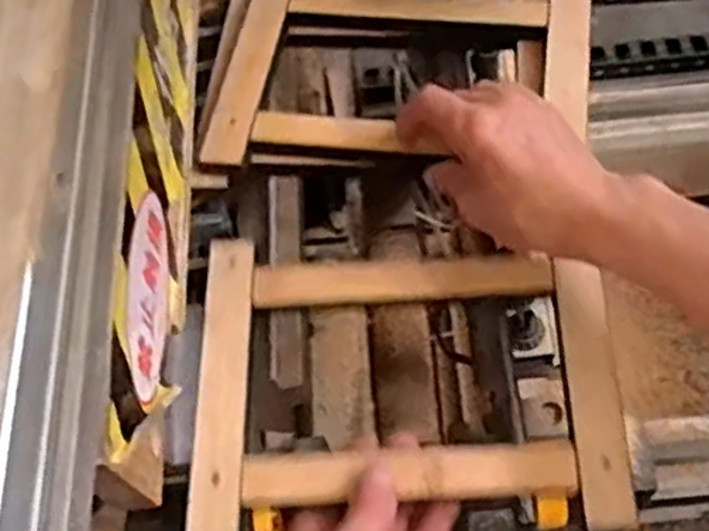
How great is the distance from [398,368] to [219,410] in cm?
103.5

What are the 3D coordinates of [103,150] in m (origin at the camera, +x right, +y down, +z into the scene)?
(-0.106, -0.049, 0.379)

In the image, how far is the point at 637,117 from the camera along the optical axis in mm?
1506

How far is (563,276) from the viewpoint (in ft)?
1.706

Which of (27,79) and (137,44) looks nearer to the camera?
(27,79)

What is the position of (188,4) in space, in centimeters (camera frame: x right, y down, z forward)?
(-10.2, -16.0, 54.4)

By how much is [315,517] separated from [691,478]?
88.1cm

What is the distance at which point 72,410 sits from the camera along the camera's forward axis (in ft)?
1.043

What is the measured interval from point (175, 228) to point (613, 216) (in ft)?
0.750

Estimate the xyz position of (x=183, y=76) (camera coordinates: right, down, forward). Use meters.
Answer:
(-0.099, -0.110, 0.518)

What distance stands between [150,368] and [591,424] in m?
0.237

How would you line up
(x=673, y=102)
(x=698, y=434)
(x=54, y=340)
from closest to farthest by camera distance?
(x=54, y=340)
(x=698, y=434)
(x=673, y=102)

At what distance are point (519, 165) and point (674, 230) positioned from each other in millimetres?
92

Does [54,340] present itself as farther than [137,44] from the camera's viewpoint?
No

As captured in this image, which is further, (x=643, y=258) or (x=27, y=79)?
(x=643, y=258)

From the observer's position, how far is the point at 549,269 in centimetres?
52.2

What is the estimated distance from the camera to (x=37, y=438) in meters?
0.288

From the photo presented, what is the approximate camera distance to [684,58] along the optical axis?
5.777ft

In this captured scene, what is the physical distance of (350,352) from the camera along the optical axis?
3.464 feet

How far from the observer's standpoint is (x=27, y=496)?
27.8 centimetres

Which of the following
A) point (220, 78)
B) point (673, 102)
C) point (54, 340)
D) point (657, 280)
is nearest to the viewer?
point (54, 340)

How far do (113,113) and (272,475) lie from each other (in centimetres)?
21.1

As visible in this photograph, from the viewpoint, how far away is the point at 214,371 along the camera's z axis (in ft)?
1.699
